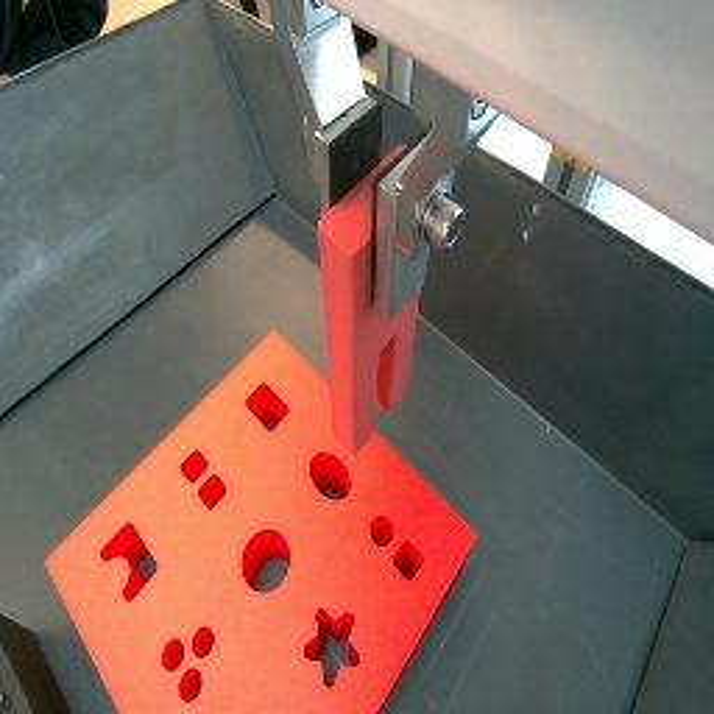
The distance between the lens and the surface at (486,584) is 36 cm.
The distance between the lens and the surface at (497,433) is 42 cm.
The distance between the lens and the surface at (670,400) is 34 cm.
The distance between the lens and the surface at (667,26) is 6 cm.
The distance between the lens and the surface at (595,352) is 37 cm.
